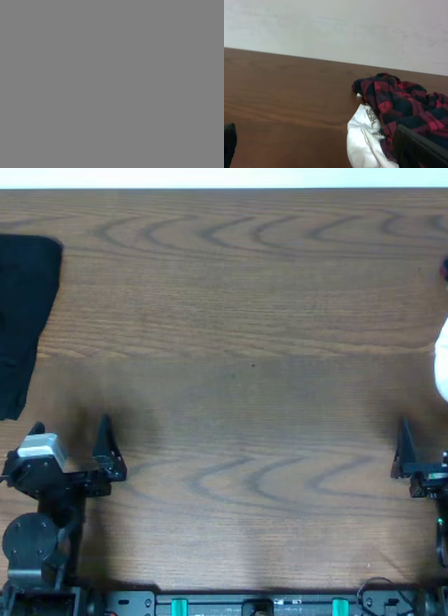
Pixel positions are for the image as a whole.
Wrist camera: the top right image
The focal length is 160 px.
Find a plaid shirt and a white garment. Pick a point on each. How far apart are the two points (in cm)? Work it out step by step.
Plaid shirt: pixel (408, 106), depth ~ 29.3 cm
White garment: pixel (367, 139), depth ~ 28.0 cm
Gap in the image plane ~ 9.8 cm
Depth gap = 29.3 - 28.0 = 1.3 cm
Total distance = sqrt(gap in the image plane**2 + depth gap**2) = sqrt(9.8**2 + 1.3**2) = 9.9 cm
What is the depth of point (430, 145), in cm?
6.8
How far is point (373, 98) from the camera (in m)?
0.349
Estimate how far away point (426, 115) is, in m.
0.265
